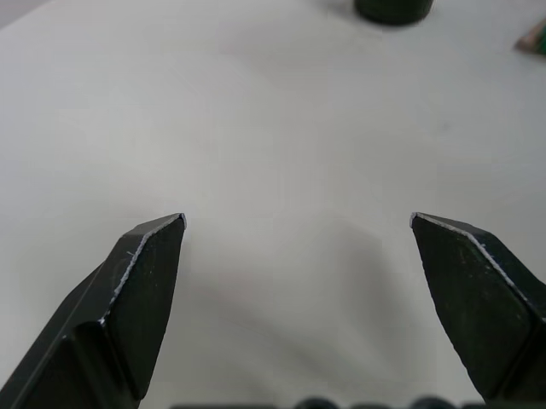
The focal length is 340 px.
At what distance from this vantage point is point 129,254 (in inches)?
2.69

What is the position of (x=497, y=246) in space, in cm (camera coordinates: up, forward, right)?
(-0.9, 6.9, 4.7)

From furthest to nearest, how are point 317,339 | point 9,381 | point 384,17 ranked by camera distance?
1. point 384,17
2. point 317,339
3. point 9,381

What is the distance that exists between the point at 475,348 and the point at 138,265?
73mm

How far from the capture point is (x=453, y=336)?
78mm

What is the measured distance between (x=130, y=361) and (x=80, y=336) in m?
0.012

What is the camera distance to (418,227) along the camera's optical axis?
0.321ft

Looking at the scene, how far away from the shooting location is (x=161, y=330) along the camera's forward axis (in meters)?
0.079

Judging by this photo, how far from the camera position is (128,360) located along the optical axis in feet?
0.205

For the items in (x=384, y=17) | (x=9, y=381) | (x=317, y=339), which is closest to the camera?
(x=9, y=381)

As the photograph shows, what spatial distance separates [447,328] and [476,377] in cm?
1.3

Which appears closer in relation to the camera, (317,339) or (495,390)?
(495,390)

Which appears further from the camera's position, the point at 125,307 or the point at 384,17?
the point at 384,17

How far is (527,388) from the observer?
58mm

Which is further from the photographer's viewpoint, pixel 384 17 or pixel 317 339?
pixel 384 17

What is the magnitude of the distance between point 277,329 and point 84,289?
0.067 meters

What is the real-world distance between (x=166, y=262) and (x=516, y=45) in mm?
237

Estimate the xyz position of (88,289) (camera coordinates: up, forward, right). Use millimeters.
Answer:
(-16, 62, -35)

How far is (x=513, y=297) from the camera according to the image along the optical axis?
6.0 centimetres

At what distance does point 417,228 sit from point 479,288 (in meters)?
0.032

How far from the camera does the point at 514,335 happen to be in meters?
0.060

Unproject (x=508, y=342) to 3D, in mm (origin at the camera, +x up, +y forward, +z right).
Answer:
(-26, 61, 44)

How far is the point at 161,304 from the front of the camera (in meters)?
0.079
